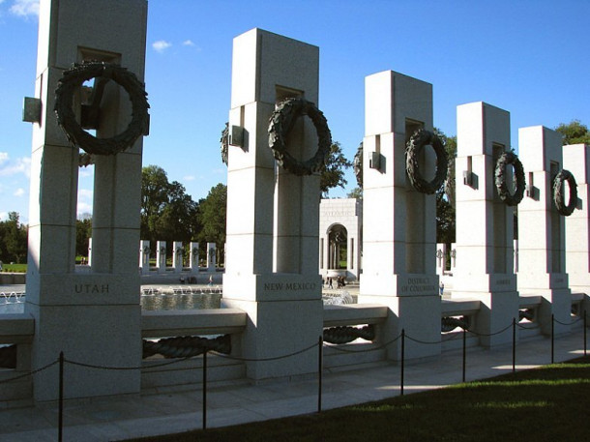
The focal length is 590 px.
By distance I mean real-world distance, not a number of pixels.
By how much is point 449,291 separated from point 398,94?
32595 millimetres

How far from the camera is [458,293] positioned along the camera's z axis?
17.8 metres

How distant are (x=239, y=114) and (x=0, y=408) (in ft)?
22.3

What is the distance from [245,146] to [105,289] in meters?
4.05

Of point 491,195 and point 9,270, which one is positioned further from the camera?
point 9,270

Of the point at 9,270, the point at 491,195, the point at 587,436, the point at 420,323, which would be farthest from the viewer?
the point at 9,270

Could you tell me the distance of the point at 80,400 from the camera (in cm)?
934

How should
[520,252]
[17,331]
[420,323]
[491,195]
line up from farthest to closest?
1. [520,252]
2. [491,195]
3. [420,323]
4. [17,331]

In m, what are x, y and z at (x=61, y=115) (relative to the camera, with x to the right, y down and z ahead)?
(-3.63, -1.64, 9.24)

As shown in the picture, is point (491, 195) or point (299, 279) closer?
point (299, 279)

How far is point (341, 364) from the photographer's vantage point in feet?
42.7

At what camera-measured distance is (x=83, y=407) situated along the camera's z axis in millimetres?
9273

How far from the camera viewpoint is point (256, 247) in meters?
11.7

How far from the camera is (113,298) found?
9781mm

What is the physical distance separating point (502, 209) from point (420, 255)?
4456 mm

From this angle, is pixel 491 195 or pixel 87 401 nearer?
pixel 87 401

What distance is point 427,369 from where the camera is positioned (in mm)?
13266

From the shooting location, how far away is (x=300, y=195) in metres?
12.4

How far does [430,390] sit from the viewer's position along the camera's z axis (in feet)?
35.5

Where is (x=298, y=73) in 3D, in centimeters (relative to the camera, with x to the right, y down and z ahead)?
(7, -310, 1244)

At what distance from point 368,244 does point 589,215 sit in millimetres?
12969

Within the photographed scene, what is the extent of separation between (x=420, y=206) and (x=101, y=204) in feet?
27.1

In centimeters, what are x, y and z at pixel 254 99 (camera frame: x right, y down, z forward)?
(-80, -243, 1184)
